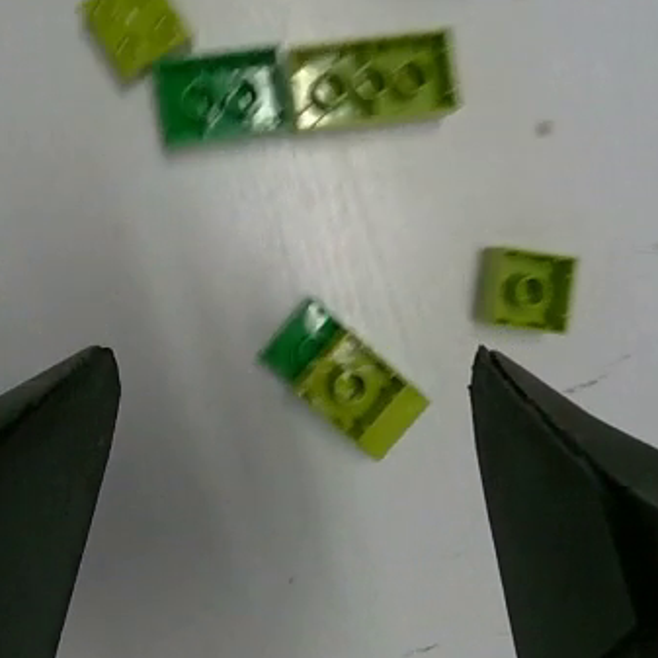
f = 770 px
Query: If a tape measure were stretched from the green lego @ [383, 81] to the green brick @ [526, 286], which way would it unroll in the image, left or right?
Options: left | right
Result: right
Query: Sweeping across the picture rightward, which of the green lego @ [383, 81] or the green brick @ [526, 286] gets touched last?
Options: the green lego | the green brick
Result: the green brick
